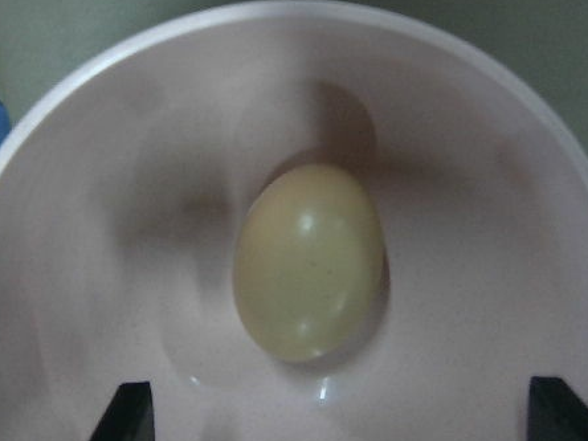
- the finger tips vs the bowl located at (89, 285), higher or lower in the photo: Lower
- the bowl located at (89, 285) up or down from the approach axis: Up
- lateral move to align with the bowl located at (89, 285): Left: 68 mm
